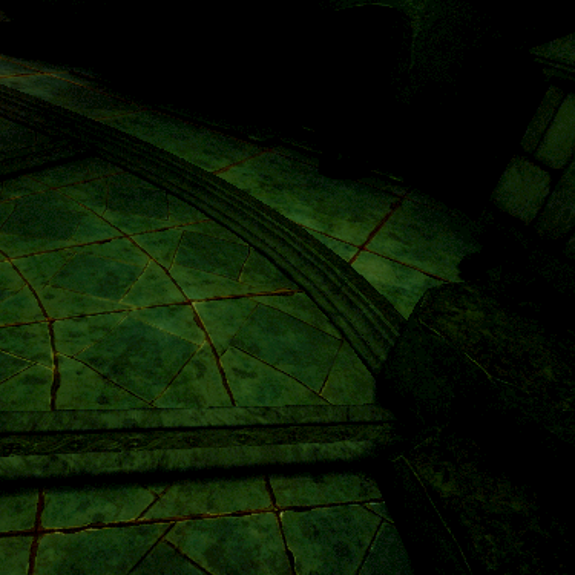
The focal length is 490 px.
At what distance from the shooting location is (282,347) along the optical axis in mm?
3831

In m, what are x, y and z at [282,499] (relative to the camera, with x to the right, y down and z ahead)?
(-0.03, 1.19, 2.62)

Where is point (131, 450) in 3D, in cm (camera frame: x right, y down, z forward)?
(-89, 92, 262)

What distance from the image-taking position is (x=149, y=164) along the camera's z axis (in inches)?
243

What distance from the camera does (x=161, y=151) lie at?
6256 mm

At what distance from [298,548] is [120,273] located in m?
2.77

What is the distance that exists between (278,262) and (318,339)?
3.84 ft

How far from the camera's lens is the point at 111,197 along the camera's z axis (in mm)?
5468

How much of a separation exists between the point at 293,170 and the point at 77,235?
10.4 feet

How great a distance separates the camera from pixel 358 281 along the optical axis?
445cm

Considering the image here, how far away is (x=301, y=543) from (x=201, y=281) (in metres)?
2.55

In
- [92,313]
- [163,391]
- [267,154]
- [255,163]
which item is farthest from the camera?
[267,154]

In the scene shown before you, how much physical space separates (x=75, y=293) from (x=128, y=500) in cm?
196

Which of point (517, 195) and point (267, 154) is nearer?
point (517, 195)

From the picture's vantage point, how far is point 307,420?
309 cm

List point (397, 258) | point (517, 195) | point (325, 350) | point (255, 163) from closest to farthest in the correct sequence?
point (325, 350), point (397, 258), point (517, 195), point (255, 163)

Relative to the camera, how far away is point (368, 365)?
151 inches

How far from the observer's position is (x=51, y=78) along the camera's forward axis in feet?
26.5

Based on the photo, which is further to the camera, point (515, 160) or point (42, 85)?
point (42, 85)

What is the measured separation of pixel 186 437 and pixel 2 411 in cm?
104

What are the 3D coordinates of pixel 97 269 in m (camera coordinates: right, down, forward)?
(-1.65, -0.14, 4.17)

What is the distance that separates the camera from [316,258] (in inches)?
188

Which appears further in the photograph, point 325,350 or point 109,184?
point 109,184
